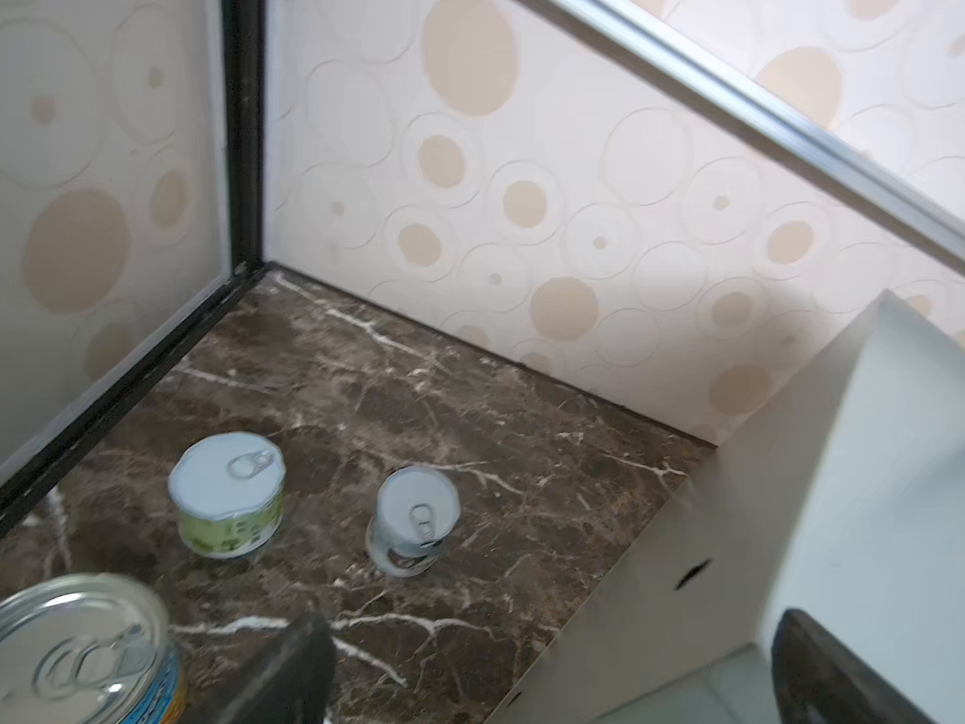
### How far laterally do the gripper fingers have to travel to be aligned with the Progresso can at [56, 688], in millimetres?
239 millimetres left

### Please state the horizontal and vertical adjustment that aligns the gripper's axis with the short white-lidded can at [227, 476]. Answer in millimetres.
253 millimetres left, 130 millimetres down

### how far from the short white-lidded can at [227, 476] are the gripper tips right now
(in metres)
0.364 metres

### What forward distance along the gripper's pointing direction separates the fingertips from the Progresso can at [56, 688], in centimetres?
7.3 centimetres

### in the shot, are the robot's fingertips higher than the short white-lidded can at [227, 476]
no

